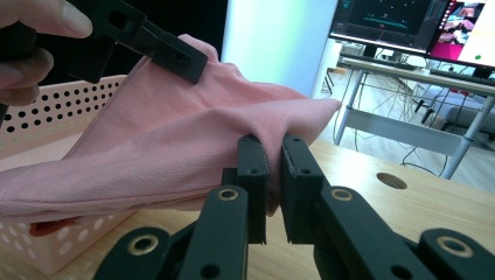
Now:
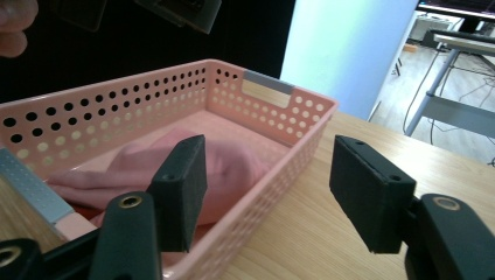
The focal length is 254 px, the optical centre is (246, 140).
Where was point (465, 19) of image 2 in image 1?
[366, 46]
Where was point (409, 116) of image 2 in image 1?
[336, 127]
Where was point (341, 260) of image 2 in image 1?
hidden
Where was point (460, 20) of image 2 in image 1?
[363, 46]
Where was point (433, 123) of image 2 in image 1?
[356, 132]
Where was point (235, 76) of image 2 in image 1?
hidden
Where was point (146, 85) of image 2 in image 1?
[57, 95]
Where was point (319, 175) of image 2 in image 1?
hidden
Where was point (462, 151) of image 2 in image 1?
[382, 155]
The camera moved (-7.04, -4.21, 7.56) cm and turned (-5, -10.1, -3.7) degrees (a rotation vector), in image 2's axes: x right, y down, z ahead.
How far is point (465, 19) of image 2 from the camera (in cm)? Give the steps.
Match in image 1: (366, 46)
Lens distortion: small
Corrected for the turn = (366, 46) rotated by (5, 10.1, 3.7) degrees = (441, 18)
Disparity in x = 441 - 465 = -24 px
Pixels from centre = 441 - 246 = 195 px
Depth = (focal length * move right - pixels from centre * move ahead) / disparity = (254 * (-7.04) - 195 * 7.56) / (-24) = (-1788.16 - 1474.2) / (-24) = -3262.36 / (-24) = 135.9 cm
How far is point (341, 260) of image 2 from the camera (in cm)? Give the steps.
Match in image 1: hidden, so can't triangulate
Depth by eye ≈ 22.0 cm
